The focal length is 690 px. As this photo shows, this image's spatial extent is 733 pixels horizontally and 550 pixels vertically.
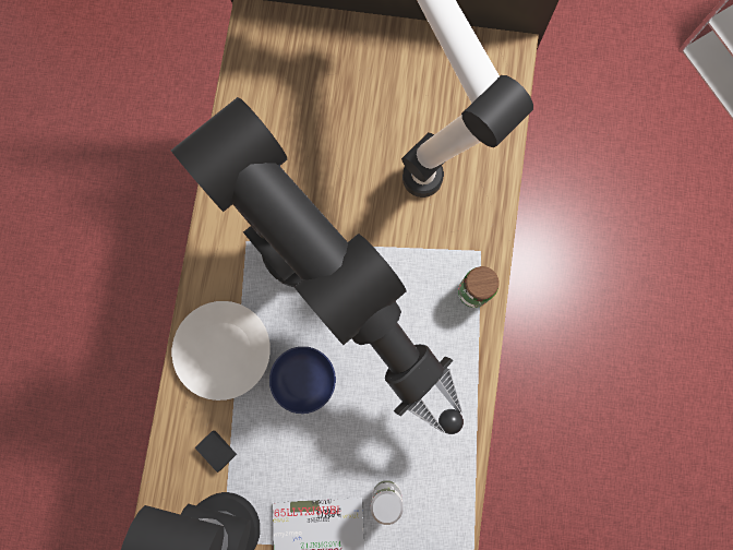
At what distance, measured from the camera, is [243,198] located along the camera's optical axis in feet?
3.08

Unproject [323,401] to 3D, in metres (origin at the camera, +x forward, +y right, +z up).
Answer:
(1.256, -0.078, -0.228)

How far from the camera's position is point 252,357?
1.29 meters

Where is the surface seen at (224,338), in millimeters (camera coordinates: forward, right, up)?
(1296, -266, -119)

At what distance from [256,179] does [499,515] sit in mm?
1486

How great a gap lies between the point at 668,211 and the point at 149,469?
170.6 cm

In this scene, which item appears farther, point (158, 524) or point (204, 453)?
point (204, 453)

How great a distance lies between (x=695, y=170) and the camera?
7.160ft

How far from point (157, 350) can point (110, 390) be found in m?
0.18

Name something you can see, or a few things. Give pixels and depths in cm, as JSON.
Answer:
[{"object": "block", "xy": [215, 451], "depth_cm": 124.5}, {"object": "jar", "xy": [478, 286], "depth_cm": 117.9}, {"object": "plate", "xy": [220, 350], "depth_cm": 129.3}, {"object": "bowl", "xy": [302, 380], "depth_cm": 127.9}]

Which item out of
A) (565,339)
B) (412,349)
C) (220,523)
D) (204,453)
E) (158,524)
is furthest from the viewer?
(565,339)

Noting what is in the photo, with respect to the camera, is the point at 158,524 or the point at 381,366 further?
the point at 381,366

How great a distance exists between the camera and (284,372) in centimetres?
127.9

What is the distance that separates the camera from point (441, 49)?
54.32 inches

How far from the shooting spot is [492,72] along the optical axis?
852 millimetres

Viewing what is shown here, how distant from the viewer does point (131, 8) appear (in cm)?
232.9

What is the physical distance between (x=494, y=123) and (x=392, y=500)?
62.9cm

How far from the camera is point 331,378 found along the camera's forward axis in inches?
49.82
